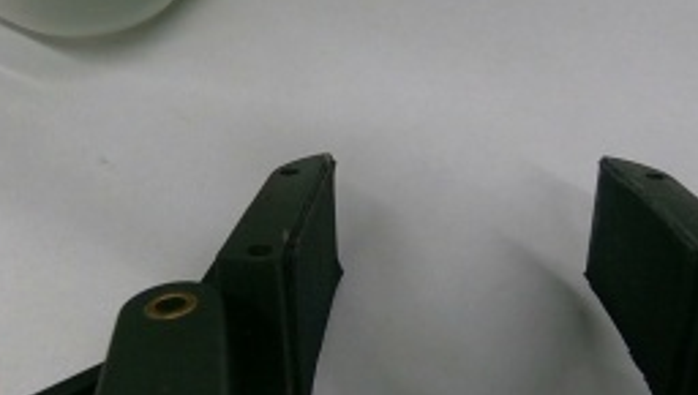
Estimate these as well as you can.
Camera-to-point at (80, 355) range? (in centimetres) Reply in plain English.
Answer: The z-distance from the camera to the point at (80, 355) is 10.2cm.
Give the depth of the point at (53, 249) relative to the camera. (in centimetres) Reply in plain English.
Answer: The estimated depth of the point at (53, 249) from the camera is 11.2cm.
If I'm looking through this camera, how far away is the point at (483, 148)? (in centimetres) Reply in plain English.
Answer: The camera is separated from the point at (483, 148) by 12.5cm.
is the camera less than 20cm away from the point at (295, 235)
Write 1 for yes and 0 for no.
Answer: 1
